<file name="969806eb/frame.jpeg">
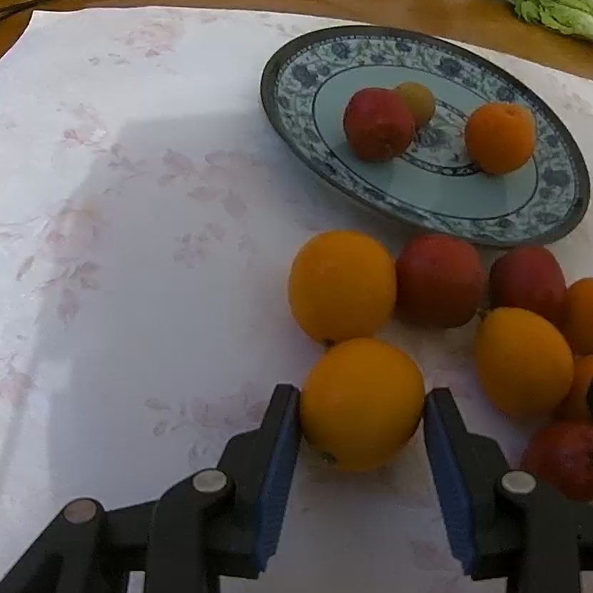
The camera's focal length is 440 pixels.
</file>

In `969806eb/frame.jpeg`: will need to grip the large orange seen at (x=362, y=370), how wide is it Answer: Edge to edge, the large orange seen at (x=362, y=370) spans 1.3 inches.
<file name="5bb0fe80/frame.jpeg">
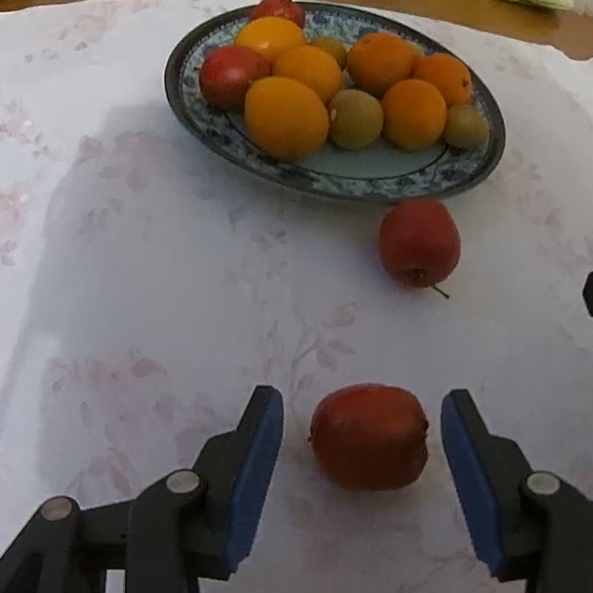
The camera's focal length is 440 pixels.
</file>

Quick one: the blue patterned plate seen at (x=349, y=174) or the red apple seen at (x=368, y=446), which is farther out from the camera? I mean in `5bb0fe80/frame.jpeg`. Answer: Of the red apple seen at (x=368, y=446) and the blue patterned plate seen at (x=349, y=174), the more remote from the camera is the blue patterned plate.
